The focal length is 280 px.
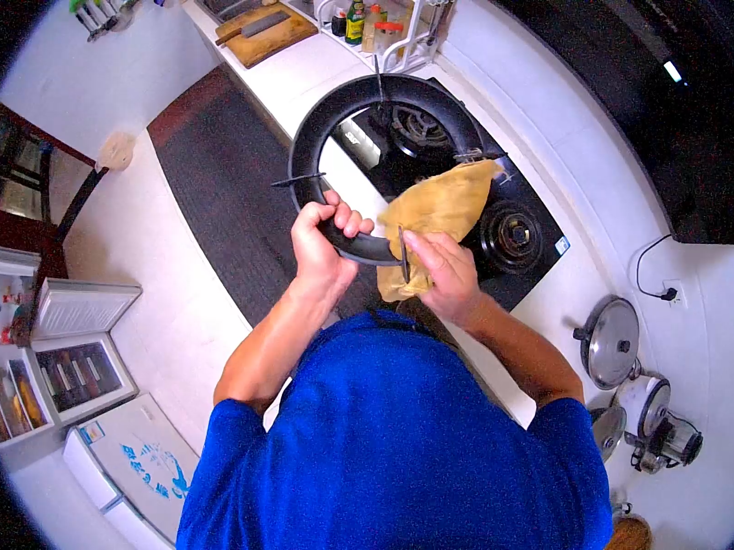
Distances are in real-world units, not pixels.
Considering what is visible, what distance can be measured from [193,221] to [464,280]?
173.6 centimetres

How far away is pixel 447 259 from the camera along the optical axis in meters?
0.294

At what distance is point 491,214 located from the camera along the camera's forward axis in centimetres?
75.0

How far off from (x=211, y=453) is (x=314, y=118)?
0.425m

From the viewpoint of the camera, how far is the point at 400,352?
1.229ft

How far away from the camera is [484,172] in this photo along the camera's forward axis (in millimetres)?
303

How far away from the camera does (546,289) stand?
2.538 ft

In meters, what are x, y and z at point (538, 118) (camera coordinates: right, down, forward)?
(0.515, -0.485, 0.646)

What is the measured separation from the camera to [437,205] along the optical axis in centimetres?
34.6

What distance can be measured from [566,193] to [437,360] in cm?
76.4

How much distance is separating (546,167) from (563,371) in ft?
2.339

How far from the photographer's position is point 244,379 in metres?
0.324

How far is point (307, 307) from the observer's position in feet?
1.066

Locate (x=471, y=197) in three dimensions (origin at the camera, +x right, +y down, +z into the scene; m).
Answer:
(0.126, -0.094, 0.316)

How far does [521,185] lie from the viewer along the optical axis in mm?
747

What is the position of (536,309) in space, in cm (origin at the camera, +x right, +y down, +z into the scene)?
(53.3, 11.2, 77.1)

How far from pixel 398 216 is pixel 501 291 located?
0.505m
